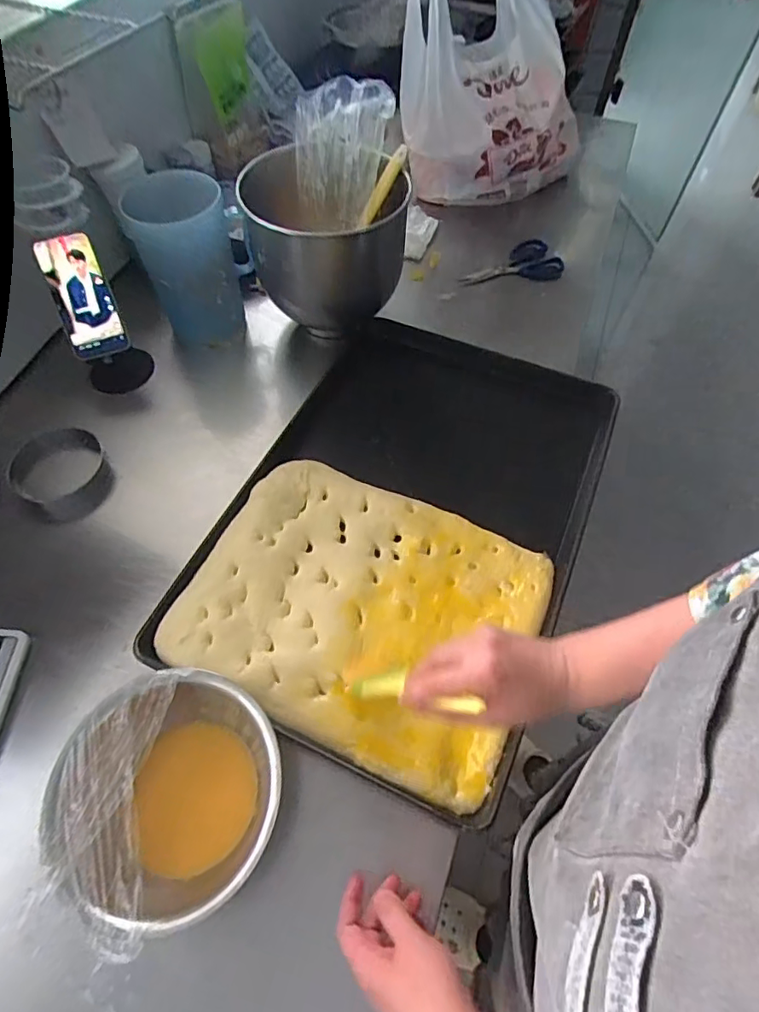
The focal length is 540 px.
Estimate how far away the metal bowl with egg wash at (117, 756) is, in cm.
48.4
